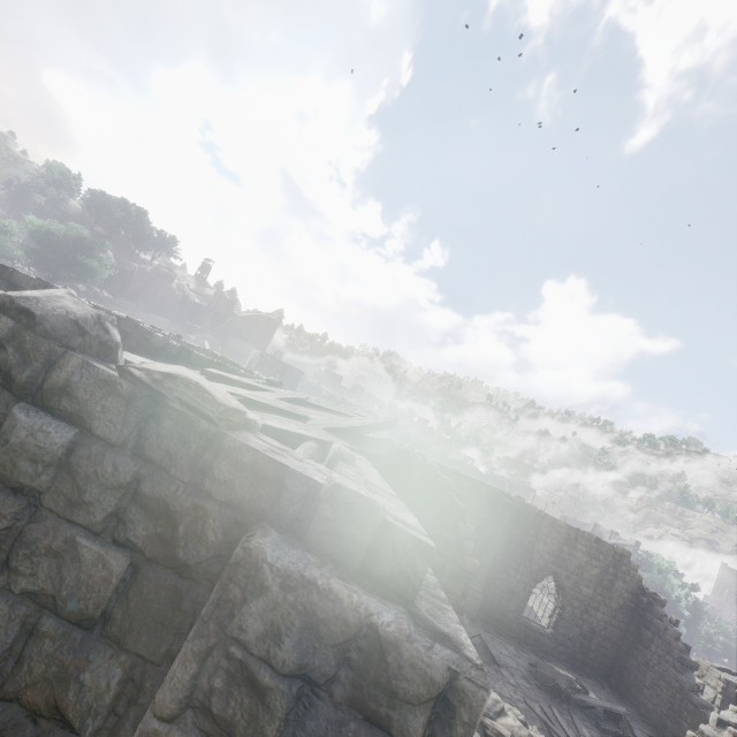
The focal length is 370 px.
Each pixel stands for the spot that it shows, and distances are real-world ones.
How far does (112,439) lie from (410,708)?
192cm

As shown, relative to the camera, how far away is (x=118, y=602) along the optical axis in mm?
1873

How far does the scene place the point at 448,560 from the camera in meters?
11.5

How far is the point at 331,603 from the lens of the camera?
163 cm

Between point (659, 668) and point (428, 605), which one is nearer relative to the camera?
point (428, 605)

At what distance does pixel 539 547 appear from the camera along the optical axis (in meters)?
21.0

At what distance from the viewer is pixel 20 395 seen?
6.37 ft

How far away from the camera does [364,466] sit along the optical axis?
4.36 metres

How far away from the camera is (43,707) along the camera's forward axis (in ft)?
5.90

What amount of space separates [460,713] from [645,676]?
26.5m

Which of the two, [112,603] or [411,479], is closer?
[112,603]

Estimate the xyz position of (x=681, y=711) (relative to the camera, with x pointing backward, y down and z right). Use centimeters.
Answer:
(-1689, 1570, 1433)

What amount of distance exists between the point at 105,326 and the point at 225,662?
1939mm

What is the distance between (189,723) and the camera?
5.01 ft

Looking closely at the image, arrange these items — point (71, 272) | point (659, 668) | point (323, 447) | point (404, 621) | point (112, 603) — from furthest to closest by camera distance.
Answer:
1. point (71, 272)
2. point (659, 668)
3. point (323, 447)
4. point (112, 603)
5. point (404, 621)

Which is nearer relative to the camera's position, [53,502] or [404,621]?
[404,621]

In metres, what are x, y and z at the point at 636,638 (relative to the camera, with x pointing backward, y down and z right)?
(-20.39, 14.94, 14.82)

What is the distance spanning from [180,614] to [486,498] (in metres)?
21.7

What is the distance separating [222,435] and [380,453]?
4648mm

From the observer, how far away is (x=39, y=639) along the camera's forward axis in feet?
5.99

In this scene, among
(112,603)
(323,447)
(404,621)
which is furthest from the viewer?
(323,447)

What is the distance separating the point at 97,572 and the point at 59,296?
157 cm

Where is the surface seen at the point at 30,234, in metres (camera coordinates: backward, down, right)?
(-50.53, -18.40, -46.35)
